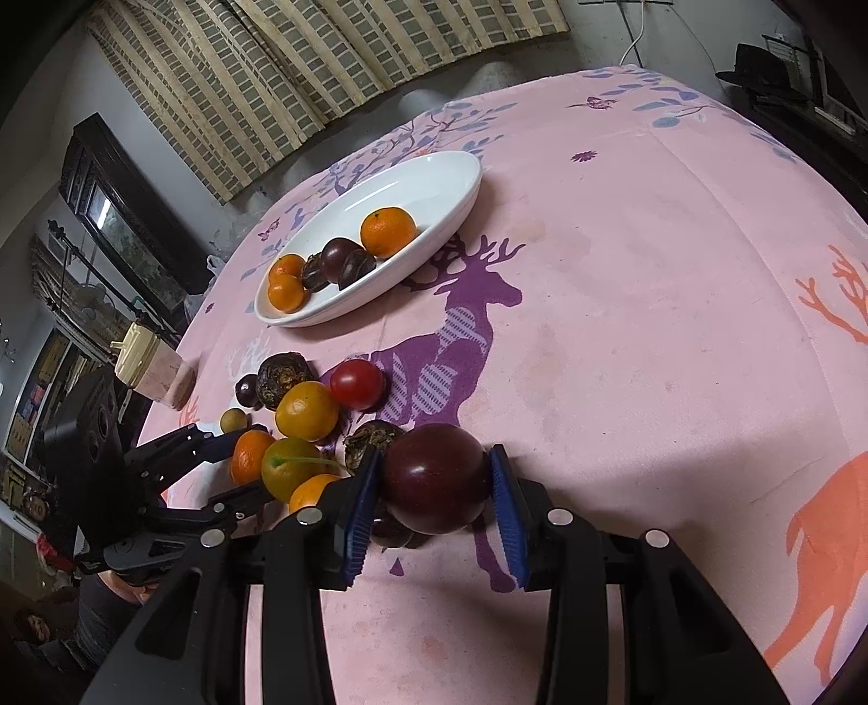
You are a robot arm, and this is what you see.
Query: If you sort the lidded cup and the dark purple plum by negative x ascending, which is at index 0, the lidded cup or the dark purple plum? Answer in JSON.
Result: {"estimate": "the dark purple plum"}
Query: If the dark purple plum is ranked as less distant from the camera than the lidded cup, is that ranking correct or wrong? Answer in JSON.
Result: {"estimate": "correct"}
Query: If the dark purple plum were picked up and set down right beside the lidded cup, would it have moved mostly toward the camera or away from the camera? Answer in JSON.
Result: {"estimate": "away from the camera"}
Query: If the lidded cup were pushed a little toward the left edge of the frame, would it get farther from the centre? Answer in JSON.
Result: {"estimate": "yes"}
